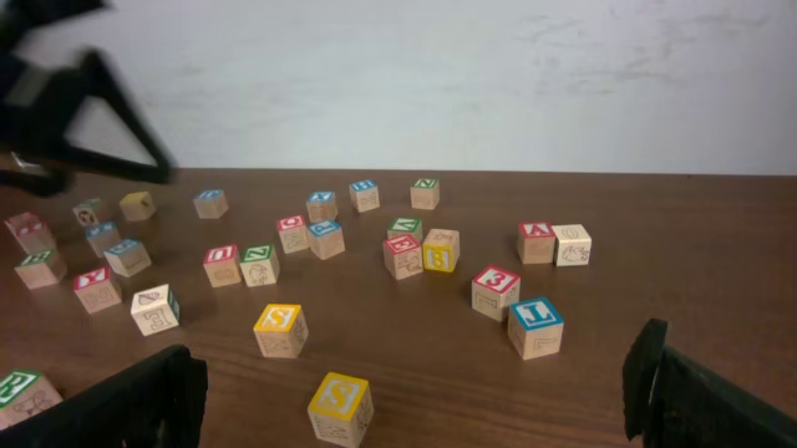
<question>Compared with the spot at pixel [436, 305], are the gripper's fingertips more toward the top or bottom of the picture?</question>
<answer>bottom</answer>
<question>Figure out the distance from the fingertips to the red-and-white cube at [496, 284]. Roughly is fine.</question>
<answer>26 cm</answer>
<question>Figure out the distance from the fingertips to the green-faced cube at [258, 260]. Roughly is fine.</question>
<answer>34 cm</answer>
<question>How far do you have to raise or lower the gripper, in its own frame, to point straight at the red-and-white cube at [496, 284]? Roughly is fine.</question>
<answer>down: 12 cm</answer>
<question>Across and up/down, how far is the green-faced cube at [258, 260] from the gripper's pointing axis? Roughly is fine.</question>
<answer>left: 14 cm, then down: 13 cm</answer>
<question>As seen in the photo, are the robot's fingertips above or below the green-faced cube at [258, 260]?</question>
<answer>below</answer>
